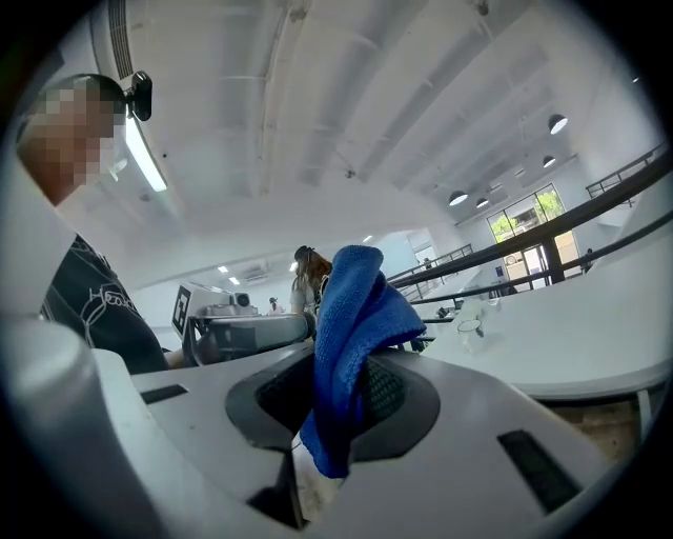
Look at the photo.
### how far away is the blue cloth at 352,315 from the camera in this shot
0.09 meters

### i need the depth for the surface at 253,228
3.05 meters

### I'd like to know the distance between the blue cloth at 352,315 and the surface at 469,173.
6.91 meters

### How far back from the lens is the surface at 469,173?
4.07 meters

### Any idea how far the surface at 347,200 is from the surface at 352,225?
0.68 meters

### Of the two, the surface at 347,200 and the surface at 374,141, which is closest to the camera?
the surface at 374,141

